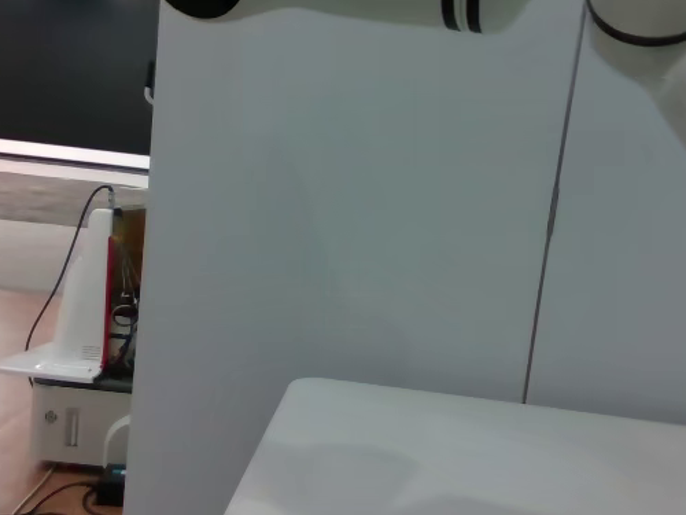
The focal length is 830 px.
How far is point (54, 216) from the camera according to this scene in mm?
5483

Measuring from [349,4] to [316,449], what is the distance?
0.349 meters

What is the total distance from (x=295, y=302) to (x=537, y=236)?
0.242 m

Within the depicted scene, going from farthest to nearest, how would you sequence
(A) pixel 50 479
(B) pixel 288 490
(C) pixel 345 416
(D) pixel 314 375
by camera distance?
(A) pixel 50 479 > (D) pixel 314 375 > (C) pixel 345 416 > (B) pixel 288 490

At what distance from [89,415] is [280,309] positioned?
65.30 inches

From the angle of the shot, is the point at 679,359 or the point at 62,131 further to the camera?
the point at 62,131

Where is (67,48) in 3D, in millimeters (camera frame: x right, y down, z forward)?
(-1774, -1352, 5482)

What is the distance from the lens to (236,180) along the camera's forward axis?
805 millimetres

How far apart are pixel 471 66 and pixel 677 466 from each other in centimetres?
38.4

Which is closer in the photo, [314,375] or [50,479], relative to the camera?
[314,375]

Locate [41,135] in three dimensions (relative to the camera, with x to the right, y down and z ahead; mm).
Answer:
(-1987, -811, 5628)

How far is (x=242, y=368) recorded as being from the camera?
84.0 centimetres

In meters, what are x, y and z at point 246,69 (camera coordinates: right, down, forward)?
(-0.091, -0.177, 0.783)

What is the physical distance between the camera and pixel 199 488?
87.2 cm

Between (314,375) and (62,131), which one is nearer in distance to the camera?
(314,375)

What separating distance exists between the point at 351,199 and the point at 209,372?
9.00 inches

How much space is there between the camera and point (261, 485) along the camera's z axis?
1.792 ft

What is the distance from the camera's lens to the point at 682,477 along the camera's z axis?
2.105ft

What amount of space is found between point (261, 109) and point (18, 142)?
17.445 feet

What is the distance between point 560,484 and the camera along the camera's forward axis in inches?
23.90

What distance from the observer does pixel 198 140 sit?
80.4cm

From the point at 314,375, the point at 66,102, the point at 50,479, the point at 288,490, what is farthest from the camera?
the point at 66,102

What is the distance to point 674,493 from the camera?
2.009 feet
